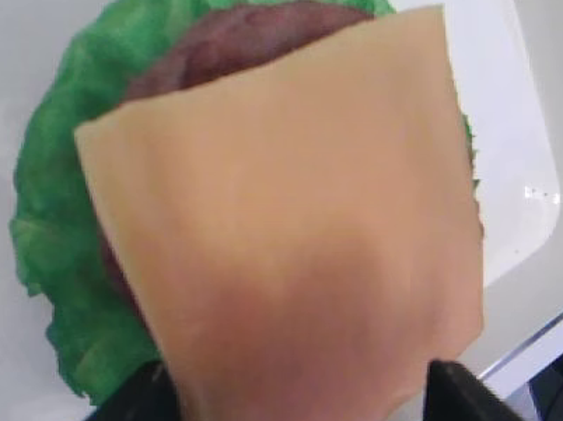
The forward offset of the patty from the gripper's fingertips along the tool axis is 3.4 centimetres.
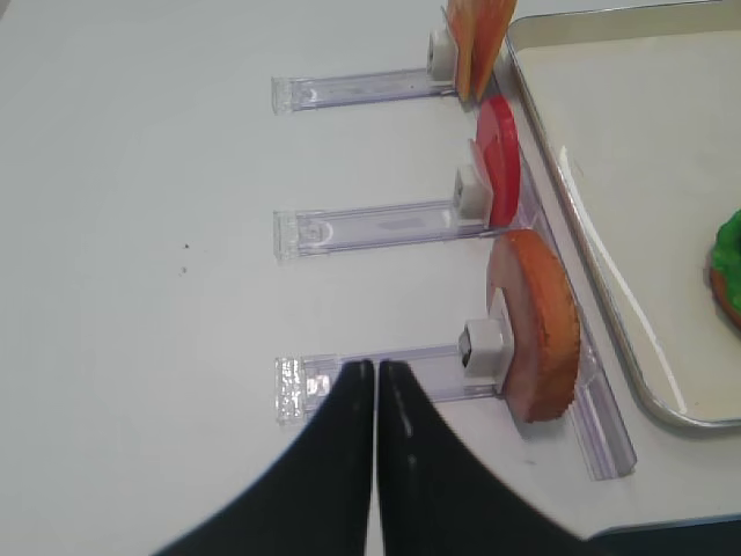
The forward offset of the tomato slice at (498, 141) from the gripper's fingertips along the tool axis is 23.7 centimetres.
